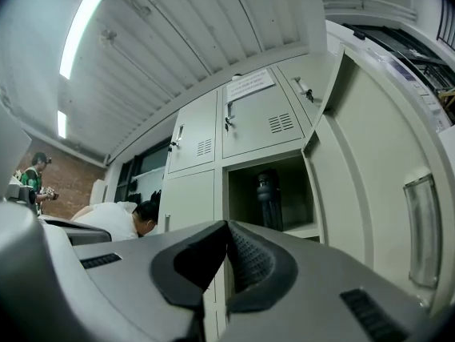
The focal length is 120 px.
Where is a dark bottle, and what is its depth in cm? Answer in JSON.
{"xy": [269, 201], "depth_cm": 35.8}
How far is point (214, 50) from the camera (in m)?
1.234
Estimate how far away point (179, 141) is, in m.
0.601
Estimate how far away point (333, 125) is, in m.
0.157
